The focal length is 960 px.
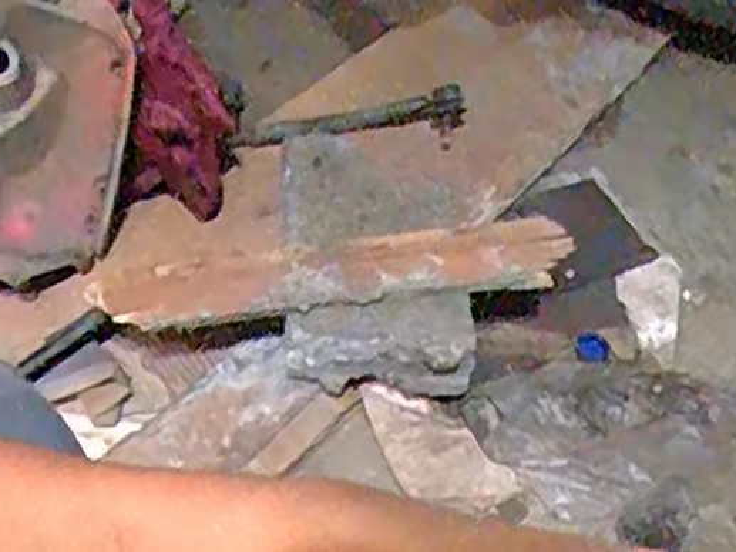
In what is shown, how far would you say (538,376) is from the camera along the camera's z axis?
0.901 metres

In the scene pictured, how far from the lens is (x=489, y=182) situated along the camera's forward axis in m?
1.037

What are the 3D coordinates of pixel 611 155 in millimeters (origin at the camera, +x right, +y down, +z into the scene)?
(280, -138, 1115)

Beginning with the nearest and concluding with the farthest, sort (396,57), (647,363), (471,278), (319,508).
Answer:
(319,508) → (471,278) → (647,363) → (396,57)

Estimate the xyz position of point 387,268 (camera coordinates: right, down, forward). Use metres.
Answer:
(0.017, -0.007, 0.836)

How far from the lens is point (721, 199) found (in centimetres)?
110.4

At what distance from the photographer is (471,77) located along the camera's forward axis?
3.731ft

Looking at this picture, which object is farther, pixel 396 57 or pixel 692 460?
pixel 396 57

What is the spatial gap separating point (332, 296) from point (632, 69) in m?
0.597

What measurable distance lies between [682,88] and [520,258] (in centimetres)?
46.6

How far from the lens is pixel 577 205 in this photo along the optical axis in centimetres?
105.8

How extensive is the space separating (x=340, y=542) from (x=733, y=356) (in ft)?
2.775

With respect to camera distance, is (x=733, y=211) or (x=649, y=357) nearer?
(x=649, y=357)

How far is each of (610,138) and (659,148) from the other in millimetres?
60

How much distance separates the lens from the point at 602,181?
1.086 meters

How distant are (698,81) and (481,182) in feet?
1.181

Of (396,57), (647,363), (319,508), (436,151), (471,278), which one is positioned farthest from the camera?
(396,57)

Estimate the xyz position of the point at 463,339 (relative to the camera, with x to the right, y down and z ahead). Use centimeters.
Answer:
(8.2, 5.4, 82.7)

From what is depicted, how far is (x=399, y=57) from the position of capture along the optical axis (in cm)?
113.8

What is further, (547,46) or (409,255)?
(547,46)

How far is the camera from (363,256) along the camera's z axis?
2.756ft

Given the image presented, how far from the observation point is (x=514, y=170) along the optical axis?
41.92 inches

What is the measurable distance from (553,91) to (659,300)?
0.311 metres
